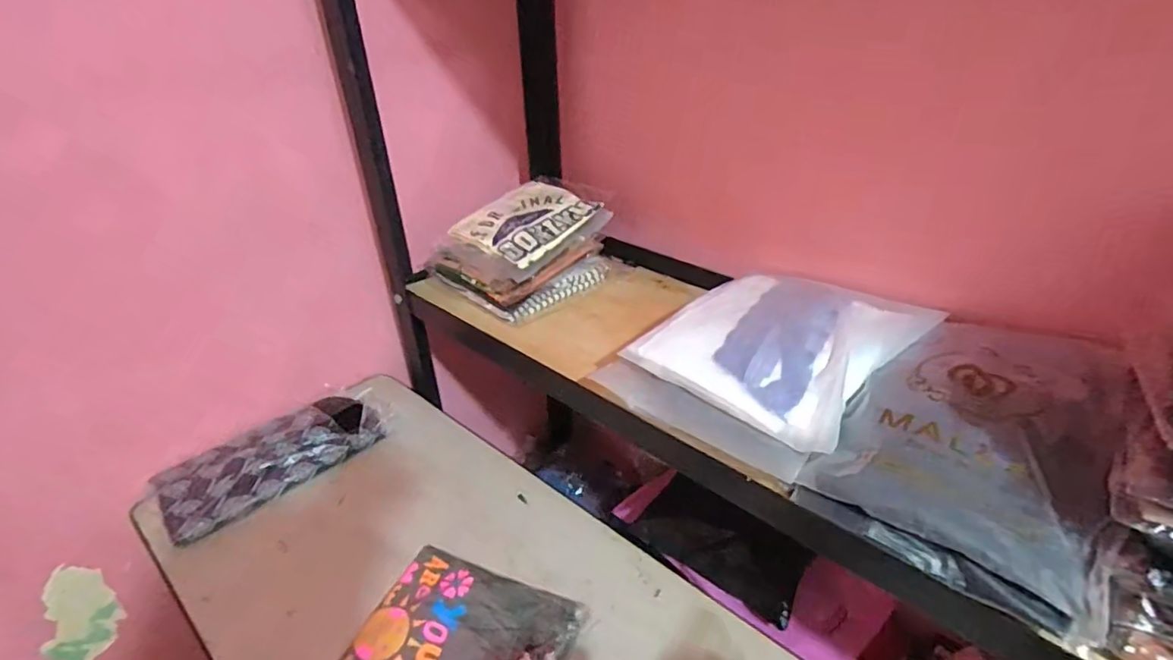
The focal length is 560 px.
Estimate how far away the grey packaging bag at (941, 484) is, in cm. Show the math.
Edges: (795, 493), (1108, 493)
Real size ≈ 35.3 cm
Size in the image = 1108 - 795 = 313 px
Depth = focal length · real size / size in the image = 560 · 35.3 / 313 = 63.2 cm
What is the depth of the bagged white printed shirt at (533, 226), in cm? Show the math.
Edges: (434, 261), (611, 213)
Real size ≈ 33.8 cm
Size in the image = √((611 - 434)² + (261 - 213)²) = 183 px
Depth = focal length · real size / size in the image = 560 · 33.8 / 183 = 103.4 cm
